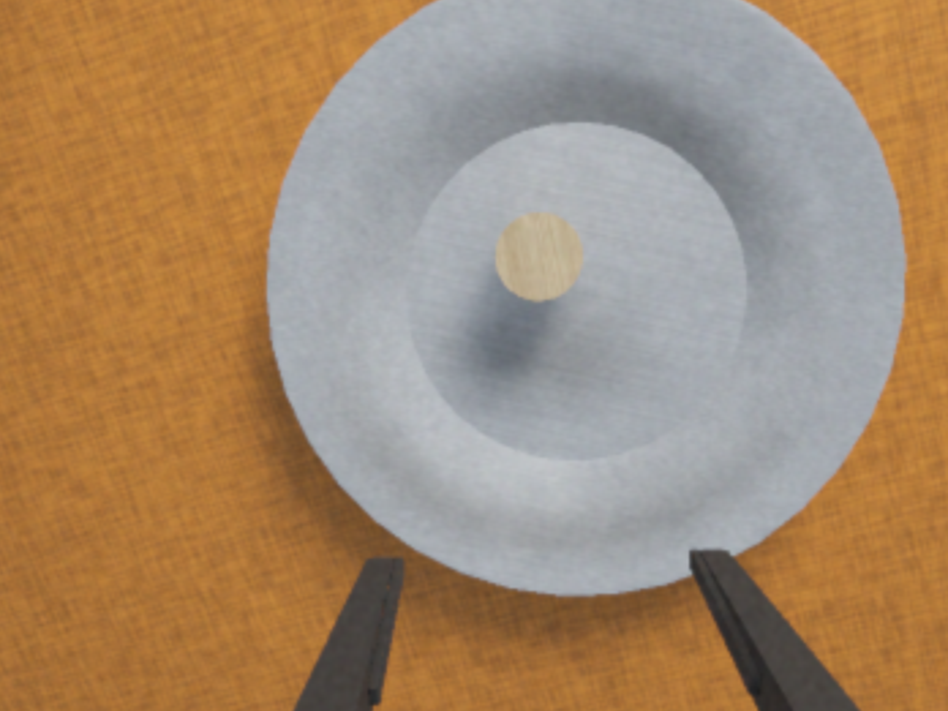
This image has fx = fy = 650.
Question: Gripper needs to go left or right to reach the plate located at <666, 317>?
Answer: right

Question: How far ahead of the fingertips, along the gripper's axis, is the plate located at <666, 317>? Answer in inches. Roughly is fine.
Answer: 4 in

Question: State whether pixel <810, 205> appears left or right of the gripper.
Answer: right

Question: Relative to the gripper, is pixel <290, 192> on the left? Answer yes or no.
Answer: yes

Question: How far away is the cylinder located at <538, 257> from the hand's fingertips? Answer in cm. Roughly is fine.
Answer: 10 cm

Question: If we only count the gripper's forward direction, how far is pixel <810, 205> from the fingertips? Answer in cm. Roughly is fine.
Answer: 10 cm

